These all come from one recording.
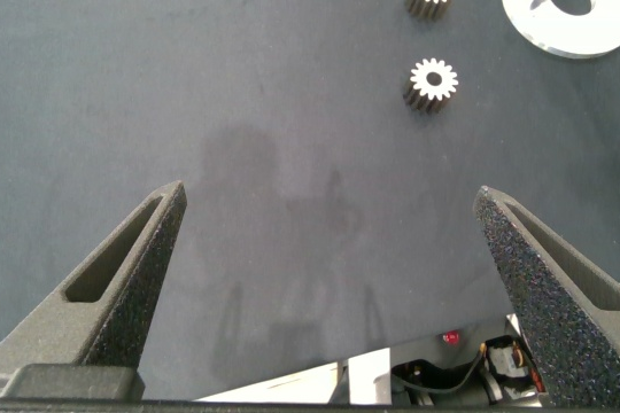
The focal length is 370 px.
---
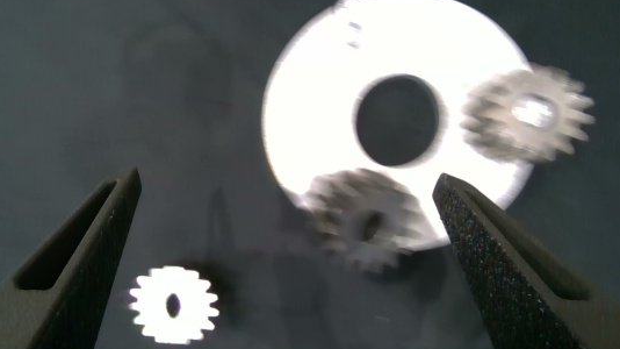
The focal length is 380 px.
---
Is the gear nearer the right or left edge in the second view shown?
left
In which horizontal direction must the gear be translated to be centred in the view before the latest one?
left
